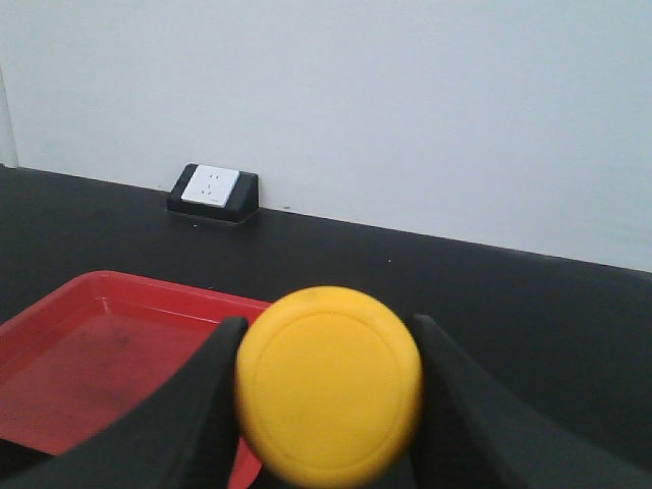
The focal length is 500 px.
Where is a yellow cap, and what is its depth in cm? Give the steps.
Location: (329, 367)
Endpoints: (236, 387), (421, 387)
Apparent span = 421 - 236 = 185 px
Actual span ≈ 3.5 cm
Distance from the camera = focal length · actual span / apparent span = 500 · 3.5 / 185 = 9.5 cm
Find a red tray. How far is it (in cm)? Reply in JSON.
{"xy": [85, 354], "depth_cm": 55.6}
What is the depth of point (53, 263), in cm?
74.3
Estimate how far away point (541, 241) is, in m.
0.861
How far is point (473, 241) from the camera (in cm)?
89.3
